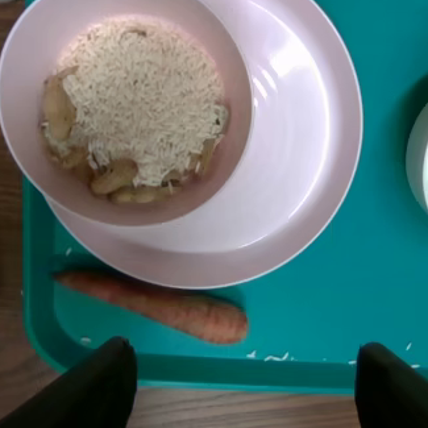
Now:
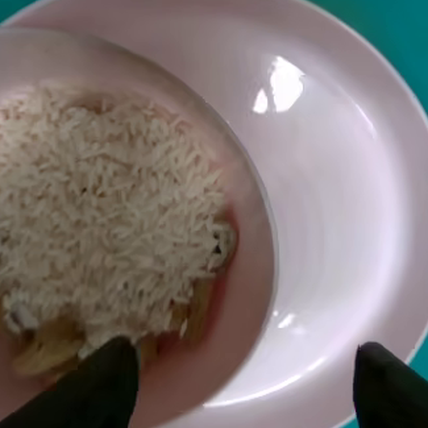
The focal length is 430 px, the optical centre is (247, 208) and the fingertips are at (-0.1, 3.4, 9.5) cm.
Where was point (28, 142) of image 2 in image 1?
[102, 53]
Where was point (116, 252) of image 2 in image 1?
[155, 119]
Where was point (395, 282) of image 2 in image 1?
[332, 154]
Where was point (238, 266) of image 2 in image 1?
[230, 132]
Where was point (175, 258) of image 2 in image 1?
[192, 125]
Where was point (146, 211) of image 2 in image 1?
[174, 95]
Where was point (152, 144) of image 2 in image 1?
[176, 55]
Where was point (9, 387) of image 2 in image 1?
[91, 200]
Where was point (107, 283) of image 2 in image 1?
[150, 138]
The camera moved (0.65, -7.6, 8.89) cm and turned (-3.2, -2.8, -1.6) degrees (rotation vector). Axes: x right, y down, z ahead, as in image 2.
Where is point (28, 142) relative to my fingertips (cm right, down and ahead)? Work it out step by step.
Match in image 1: (102, 53)
Lens distortion: small
Corrected for the turn = (102, 53) rotated by (3.2, 2.8, 1.6) degrees = (127, 24)
Disparity in y = 24 - 142 = -118 px
Pixels from centre = 24 - 208 = -184 px
Depth = (focal length × move down - pixels from centre × move ahead) / disparity = (430 × (-7.6) - (-184) × 8.89) / (-118) = (-3268 - (-1635.76)) / (-118) = -1632.24 / (-118) = 13.8 cm
Right of the camera = (x - centre x) × depth / focal length = (28 - 247) × 13.8 / 430 = -7.0 cm
Down from the camera = (y - centre y) × depth / focal length = (142 - 208) × 13.8 / 430 = -2.1 cm
From the fingertips = (right, down, depth) - fingertips = (-7.0, -2.1, 13.8) - (-0.1, 3.4, 9.5) = (-6.9, -5.5, 4.3) cm
Between the fingers? no
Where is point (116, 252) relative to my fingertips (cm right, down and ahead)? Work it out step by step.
Match in image 1: (155, 119)
Lens distortion: small
Corrected for the turn = (155, 119) rotated by (3.2, 2.8, 1.6) degrees = (179, 92)
Disparity in y = 92 - 252 = -160 px
Pixels from centre = 92 - 208 = -116 px
Depth = (focal length × move down - pixels from centre × move ahead) / disparity = (430 × (-7.6) - (-116) × 8.89) / (-160) = (-3268 - (-1031.24)) / (-160) = -2236.76 / (-160) = 14.0 cm
Right of the camera = (x - centre x) × depth / focal length = (116 - 247) × 14.0 / 430 = -4.3 cm
Down from the camera = (y - centre y) × depth / focal length = (252 - 208) × 14.0 / 430 = 1.4 cm
From the fingertips = (right, down, depth) - fingertips = (-4.3, 1.4, 14.0) - (-0.1, 3.4, 9.5) = (-4.2, -2.0, 4.5) cm
Between the fingers? no
